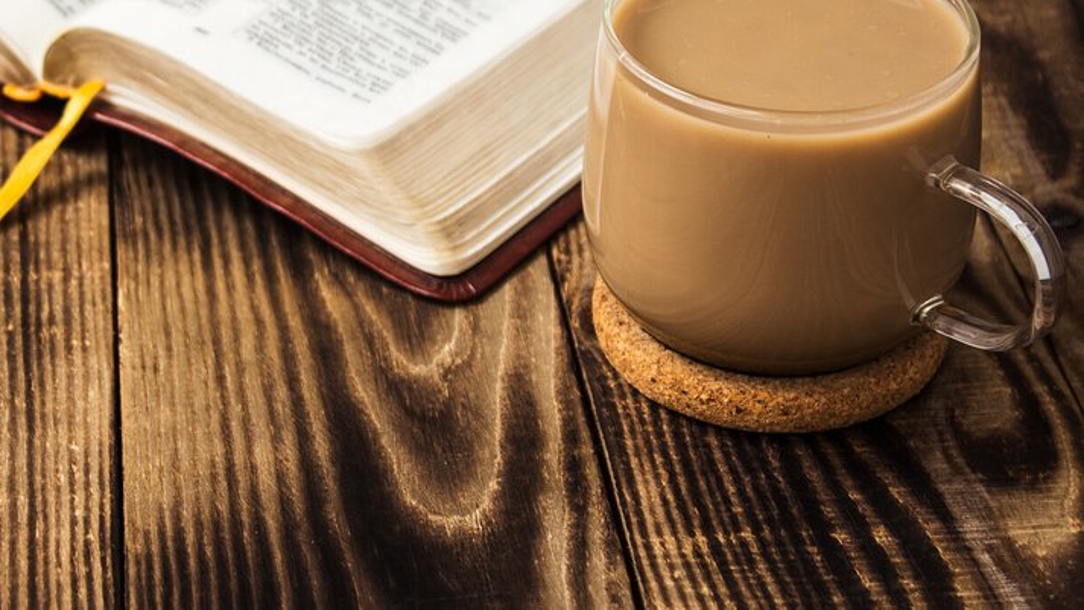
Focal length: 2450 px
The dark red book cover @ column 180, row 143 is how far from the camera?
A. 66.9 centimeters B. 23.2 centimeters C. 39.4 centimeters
A
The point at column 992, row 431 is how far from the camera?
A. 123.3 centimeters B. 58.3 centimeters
B
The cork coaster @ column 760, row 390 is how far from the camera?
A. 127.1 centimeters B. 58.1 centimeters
B
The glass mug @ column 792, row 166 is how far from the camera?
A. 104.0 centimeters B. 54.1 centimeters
B
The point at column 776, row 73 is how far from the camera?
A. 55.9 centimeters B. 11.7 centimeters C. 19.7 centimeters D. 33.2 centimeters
A
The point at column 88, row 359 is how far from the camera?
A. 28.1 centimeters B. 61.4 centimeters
B
